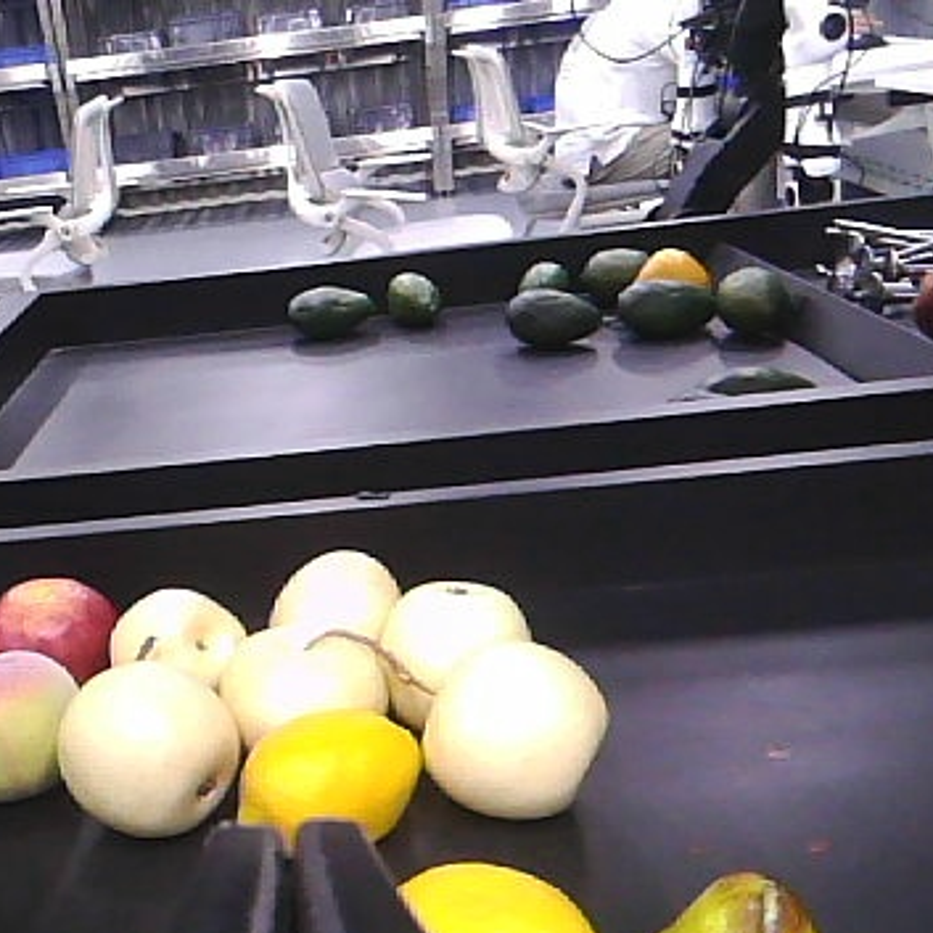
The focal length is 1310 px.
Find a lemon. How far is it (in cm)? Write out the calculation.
Pixel: (339, 765)
Opposite edges: (241, 775), (418, 775)
Size in pixels = 418 - 241 = 177 px
True size ~ 8.0 cm
Distance from the camera = focal length * true size / size in pixels = 1310 * 8.0 / 177 = 59.2 cm
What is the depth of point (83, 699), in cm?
61.5
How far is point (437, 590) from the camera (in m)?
0.677
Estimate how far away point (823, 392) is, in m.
0.877
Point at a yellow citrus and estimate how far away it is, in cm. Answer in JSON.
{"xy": [667, 262], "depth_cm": 134.9}
